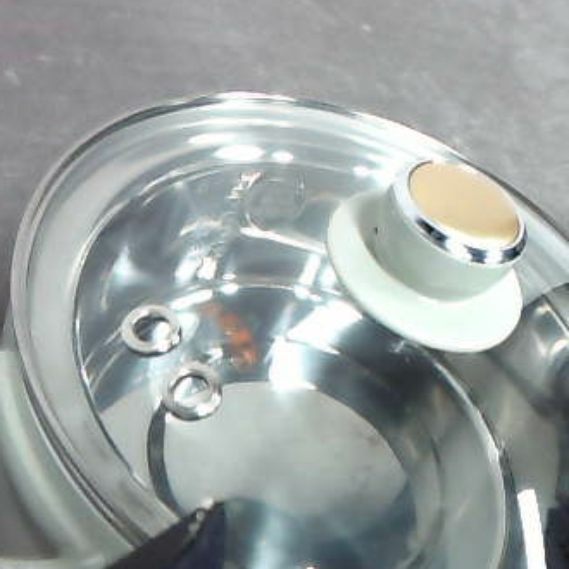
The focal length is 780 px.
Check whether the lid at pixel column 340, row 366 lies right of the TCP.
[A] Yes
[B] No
[B] No
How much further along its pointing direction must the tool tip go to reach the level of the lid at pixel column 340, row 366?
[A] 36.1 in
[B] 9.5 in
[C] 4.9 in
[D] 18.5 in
[B] 9.5 in
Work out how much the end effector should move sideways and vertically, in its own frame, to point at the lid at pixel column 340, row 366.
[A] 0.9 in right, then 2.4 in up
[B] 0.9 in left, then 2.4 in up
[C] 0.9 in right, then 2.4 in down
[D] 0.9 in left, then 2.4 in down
[D] 0.9 in left, then 2.4 in down
